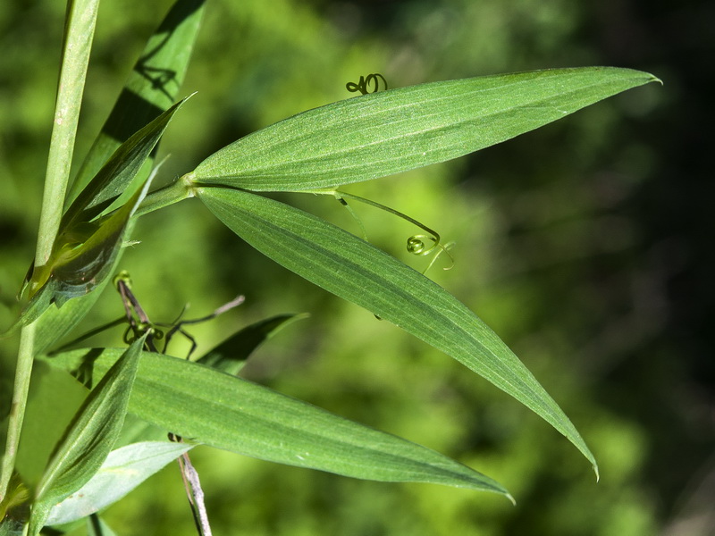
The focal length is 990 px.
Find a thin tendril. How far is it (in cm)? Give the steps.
Location: (413, 240)
Edge pixels: (315, 192), (452, 258)
Size in the image = sqrt((452 - 315)^2 + (258 - 192)^2) = 152 px
Real size: about 2.7 cm
Distance = focal length * real size / size in the image = 990 * 2.7 / 152 = 17.6 cm
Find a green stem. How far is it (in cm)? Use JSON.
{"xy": [167, 196], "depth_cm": 14.7}
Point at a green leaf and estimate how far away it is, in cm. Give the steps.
Location: (407, 128)
Edge pixels: (193, 174), (654, 78)
Size in the image = sqrt((654 - 193)^2 + (174 - 78)^2) = 471 px
Real size: about 7.2 cm
Distance = focal length * real size / size in the image = 990 * 7.2 / 471 = 15.1 cm
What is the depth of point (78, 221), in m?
0.146
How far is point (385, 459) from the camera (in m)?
0.161
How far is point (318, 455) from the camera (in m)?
0.158
